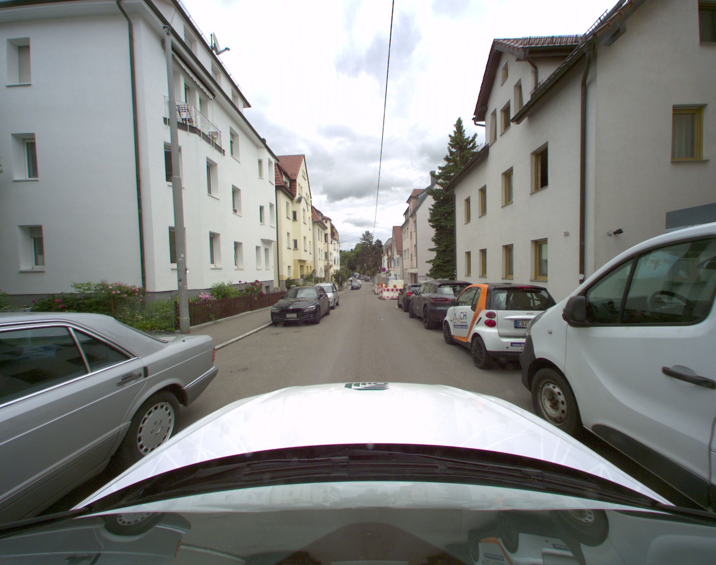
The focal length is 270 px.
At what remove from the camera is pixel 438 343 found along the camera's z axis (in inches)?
265

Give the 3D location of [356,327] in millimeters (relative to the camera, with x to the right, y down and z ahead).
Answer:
(-212, 1546, 8914)

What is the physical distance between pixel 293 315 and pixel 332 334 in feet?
7.92

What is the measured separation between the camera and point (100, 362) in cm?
225

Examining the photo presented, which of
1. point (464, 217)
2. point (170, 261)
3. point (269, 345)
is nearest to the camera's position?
point (269, 345)

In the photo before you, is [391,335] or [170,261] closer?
[391,335]

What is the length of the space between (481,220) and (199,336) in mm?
12928

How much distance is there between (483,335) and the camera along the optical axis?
186 inches

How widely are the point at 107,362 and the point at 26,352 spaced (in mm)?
802

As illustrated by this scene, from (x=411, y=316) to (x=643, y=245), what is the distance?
9924 mm

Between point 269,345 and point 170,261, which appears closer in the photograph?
point 269,345

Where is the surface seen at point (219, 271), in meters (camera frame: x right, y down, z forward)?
(-6.61, -0.46, 12.37)

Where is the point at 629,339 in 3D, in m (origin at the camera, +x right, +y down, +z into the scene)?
(1.93, 0.42, 1.93)

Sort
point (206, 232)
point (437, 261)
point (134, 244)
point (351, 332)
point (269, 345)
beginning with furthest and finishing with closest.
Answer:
1. point (437, 261)
2. point (206, 232)
3. point (134, 244)
4. point (351, 332)
5. point (269, 345)

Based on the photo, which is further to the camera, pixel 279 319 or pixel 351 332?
pixel 279 319

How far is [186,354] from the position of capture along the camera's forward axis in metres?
2.85

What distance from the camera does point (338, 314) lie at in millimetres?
12987

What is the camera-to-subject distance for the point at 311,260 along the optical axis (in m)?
37.2

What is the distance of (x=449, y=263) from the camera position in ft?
73.1

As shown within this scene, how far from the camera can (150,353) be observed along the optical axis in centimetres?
244

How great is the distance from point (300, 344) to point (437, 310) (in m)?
4.24

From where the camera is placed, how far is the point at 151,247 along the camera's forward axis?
31.1 feet

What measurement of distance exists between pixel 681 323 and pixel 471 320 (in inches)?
147
